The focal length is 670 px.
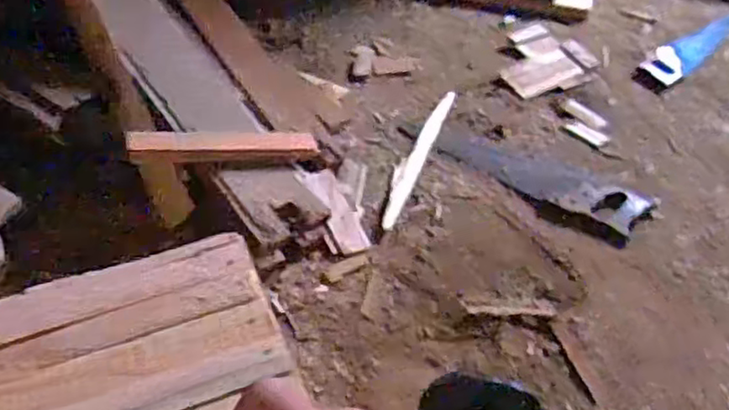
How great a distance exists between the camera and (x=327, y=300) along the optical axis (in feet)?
3.614

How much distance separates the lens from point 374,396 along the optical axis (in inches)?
39.11

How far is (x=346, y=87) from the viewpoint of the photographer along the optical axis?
1465 millimetres

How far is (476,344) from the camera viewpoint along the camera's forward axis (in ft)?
3.469

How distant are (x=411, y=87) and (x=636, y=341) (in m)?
0.724

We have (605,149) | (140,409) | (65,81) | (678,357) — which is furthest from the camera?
(605,149)

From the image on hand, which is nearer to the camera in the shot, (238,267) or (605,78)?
(238,267)

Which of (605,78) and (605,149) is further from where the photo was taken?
(605,78)

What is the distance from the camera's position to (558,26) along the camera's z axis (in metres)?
1.554

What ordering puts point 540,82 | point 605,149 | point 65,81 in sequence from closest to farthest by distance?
point 65,81 < point 605,149 < point 540,82

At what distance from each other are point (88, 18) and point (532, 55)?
37.08 inches

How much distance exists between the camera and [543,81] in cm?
148.0

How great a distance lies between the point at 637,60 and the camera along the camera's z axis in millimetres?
1530

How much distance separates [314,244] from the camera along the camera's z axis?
3.773ft

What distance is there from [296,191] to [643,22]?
1.066m

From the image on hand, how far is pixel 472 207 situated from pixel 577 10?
0.749m

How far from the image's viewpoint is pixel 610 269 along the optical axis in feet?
3.793

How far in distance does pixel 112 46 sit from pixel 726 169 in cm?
120.5

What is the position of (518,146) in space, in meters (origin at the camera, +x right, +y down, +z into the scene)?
(0.315, -0.119, 1.373)

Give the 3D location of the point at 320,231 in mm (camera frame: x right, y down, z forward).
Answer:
(-76, 46, 1158)

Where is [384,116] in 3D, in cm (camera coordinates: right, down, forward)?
(4.2, -18.6, 141.5)

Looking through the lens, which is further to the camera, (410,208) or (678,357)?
(410,208)

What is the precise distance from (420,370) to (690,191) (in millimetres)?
687
